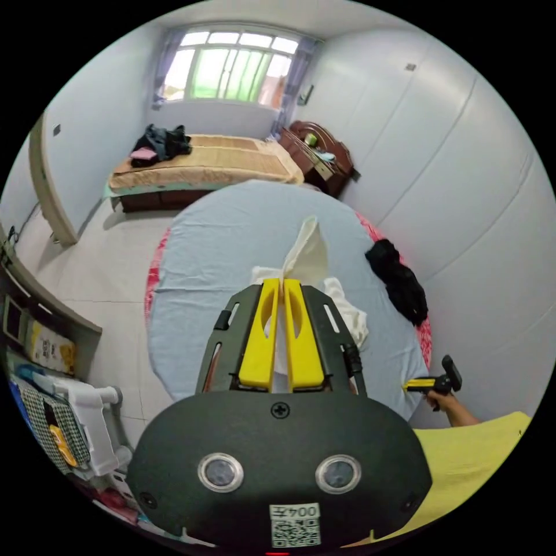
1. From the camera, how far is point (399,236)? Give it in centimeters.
103.3 cm
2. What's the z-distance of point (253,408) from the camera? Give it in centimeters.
4.6 cm
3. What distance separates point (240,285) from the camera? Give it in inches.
19.7 in
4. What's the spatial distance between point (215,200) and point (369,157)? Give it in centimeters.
146.4 cm
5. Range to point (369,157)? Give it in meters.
1.121 m
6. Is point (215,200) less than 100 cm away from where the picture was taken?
yes
